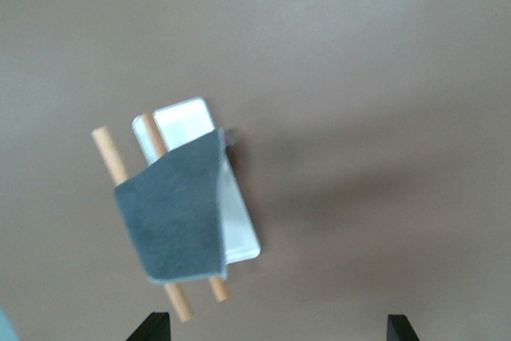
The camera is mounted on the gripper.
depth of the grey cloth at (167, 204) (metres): 0.403
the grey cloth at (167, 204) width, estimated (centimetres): 10.3
